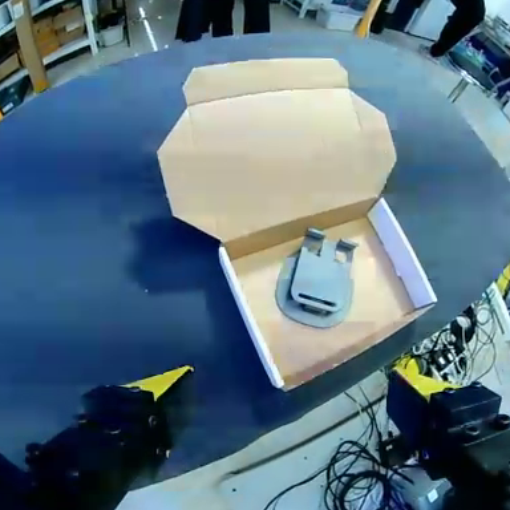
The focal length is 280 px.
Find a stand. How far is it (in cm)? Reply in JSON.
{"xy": [319, 286], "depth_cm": 28.1}
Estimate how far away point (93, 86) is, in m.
0.33
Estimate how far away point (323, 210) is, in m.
0.29
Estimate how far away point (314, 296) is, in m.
0.28
